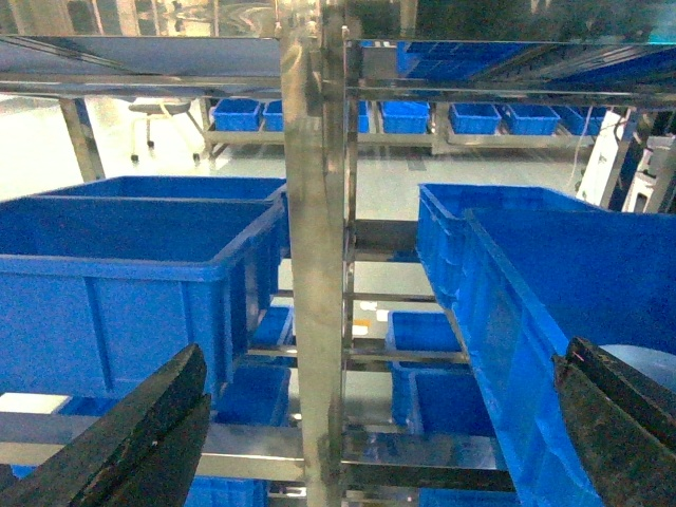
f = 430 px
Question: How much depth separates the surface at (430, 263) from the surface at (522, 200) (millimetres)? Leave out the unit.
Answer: 239

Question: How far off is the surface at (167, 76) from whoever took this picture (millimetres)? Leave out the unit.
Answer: 507

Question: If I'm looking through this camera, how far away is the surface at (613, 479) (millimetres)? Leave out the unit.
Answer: 83

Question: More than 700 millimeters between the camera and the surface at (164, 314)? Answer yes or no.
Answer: No.

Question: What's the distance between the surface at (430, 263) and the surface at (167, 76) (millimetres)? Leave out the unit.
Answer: 561

